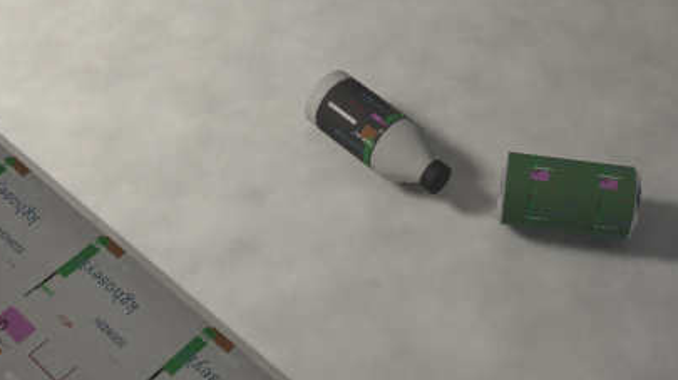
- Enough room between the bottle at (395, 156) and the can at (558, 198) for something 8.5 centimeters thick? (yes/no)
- no
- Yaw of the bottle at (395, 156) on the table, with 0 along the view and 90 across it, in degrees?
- 41°
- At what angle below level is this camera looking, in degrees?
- 52°
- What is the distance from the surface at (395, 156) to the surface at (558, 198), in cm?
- 15.2 centimeters
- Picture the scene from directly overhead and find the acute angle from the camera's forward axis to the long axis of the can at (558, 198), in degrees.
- 76°
